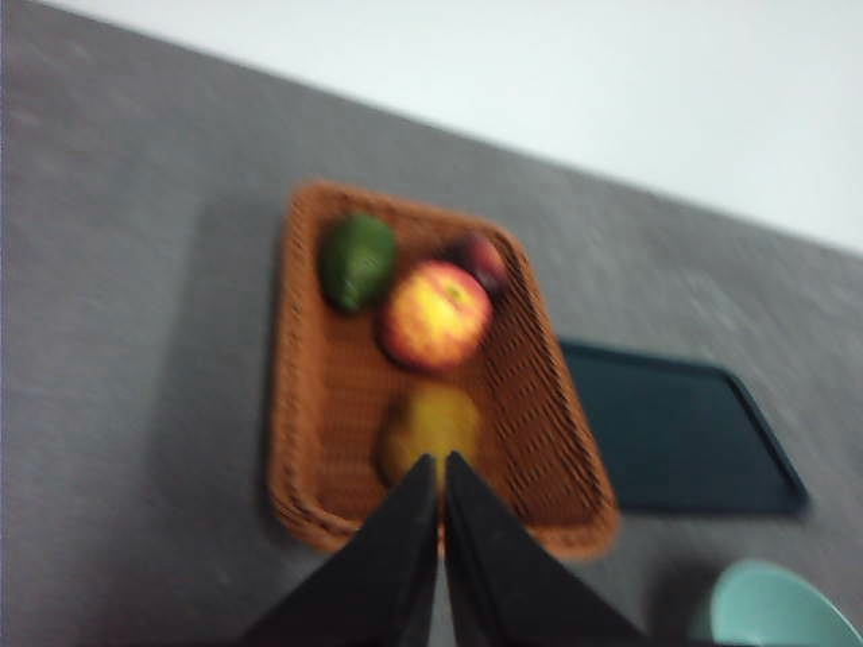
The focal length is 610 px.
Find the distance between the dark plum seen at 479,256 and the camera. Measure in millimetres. 458
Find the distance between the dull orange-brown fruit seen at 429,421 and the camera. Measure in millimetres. 349
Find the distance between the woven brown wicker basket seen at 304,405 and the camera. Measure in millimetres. 327
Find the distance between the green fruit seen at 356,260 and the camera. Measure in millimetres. 421
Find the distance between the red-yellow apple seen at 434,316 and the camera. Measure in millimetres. 394
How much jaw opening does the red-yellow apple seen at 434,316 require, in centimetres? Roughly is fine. 7
